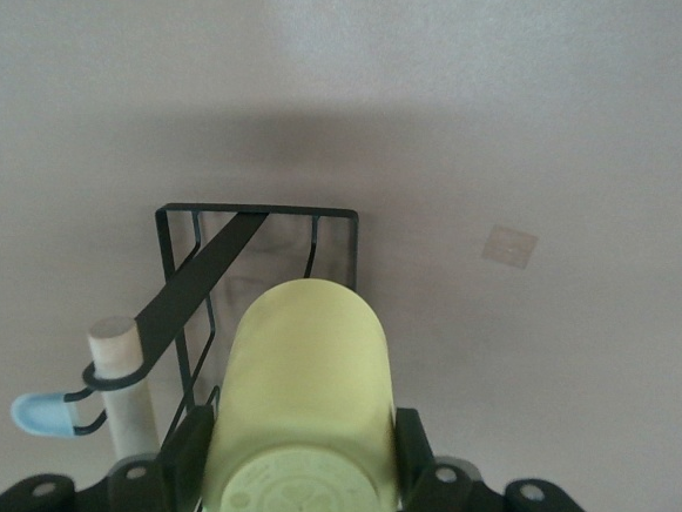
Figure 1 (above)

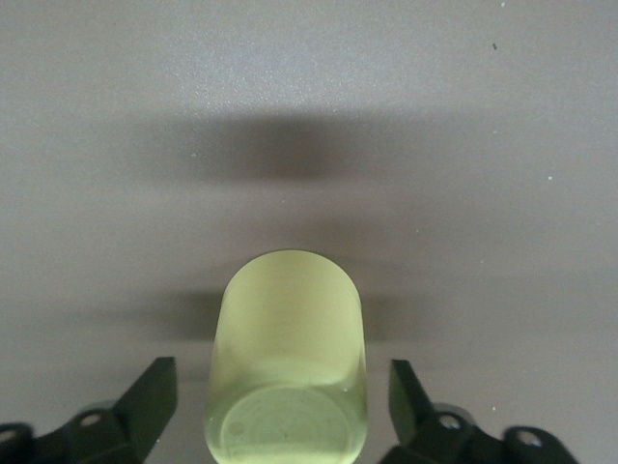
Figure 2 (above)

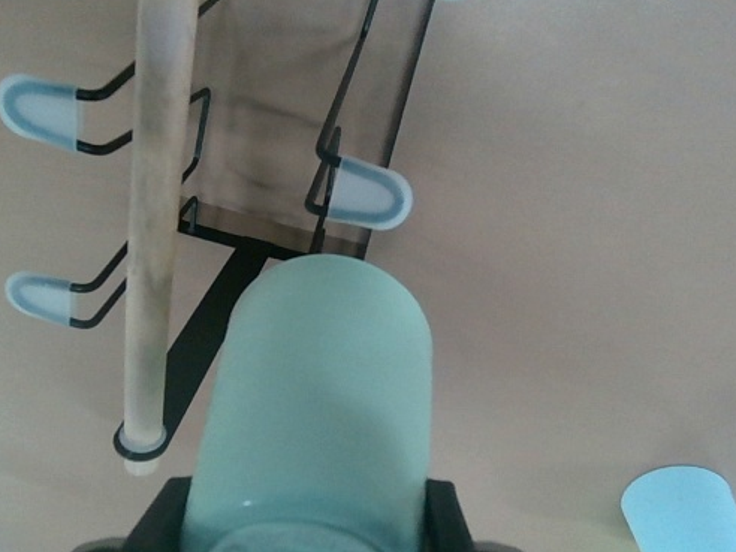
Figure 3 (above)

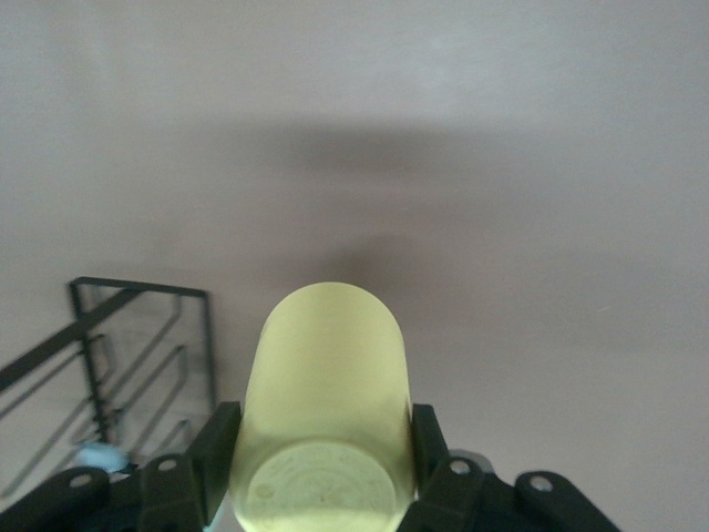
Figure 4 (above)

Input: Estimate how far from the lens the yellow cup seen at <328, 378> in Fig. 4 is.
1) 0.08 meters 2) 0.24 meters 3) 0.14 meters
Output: 3
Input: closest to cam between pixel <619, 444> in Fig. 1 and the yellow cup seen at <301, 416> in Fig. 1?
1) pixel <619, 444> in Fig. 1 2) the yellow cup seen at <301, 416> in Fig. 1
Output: 2
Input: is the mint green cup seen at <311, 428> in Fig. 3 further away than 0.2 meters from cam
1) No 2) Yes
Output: 1
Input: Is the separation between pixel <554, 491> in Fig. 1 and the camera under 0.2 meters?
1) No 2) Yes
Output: 2
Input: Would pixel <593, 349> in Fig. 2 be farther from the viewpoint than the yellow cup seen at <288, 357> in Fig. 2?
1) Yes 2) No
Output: 1
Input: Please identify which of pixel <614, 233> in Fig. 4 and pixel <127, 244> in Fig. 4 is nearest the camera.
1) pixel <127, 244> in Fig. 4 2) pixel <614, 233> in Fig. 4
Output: 2
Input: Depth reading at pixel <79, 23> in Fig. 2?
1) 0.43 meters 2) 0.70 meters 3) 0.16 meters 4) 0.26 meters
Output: 3
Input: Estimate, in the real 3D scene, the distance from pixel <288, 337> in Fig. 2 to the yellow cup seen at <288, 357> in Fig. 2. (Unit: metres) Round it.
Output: 0.01 meters
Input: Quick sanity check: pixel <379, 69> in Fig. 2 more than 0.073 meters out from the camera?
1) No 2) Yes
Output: 2
